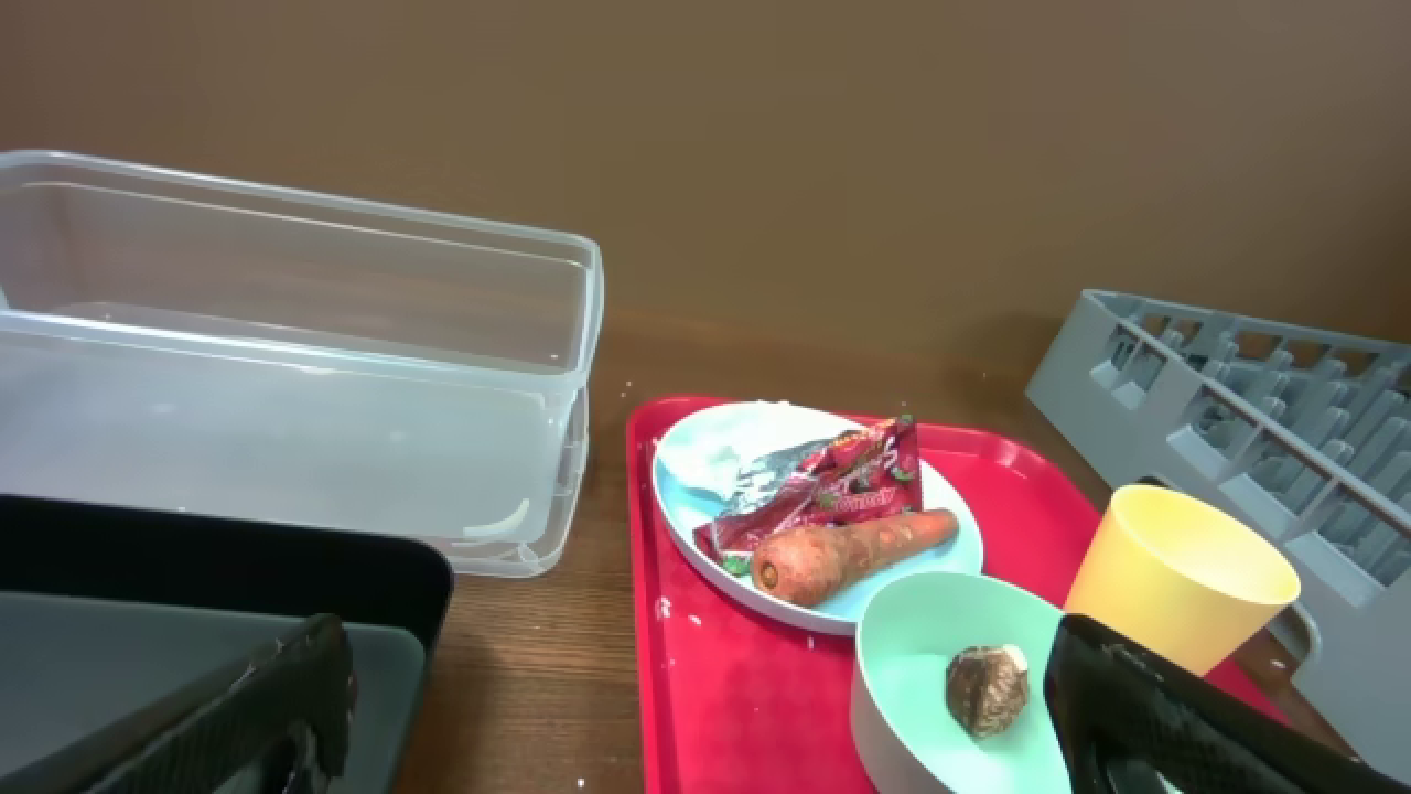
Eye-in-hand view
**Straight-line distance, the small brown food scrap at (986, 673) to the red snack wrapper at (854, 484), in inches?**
4.5 in

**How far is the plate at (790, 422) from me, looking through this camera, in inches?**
18.1 in

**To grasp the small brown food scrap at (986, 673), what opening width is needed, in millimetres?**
32 mm

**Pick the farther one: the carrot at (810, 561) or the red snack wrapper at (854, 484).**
The red snack wrapper

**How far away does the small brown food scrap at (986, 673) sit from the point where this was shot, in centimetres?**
29.0 cm

